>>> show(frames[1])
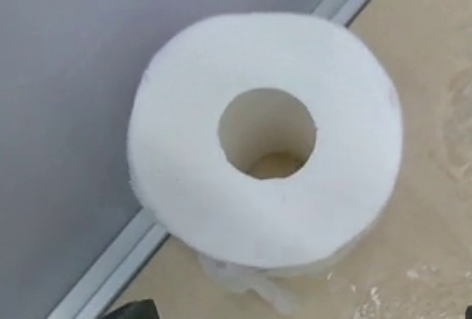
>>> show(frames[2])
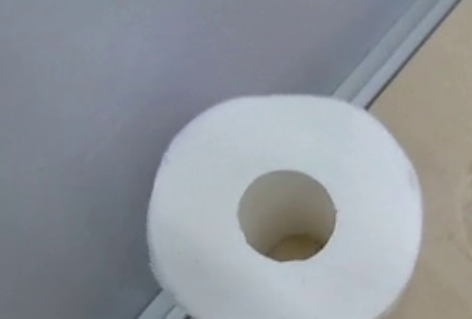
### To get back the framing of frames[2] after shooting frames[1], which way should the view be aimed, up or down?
up

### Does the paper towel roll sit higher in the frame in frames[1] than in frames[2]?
yes

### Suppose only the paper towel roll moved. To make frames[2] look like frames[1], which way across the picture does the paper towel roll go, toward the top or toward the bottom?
toward the top

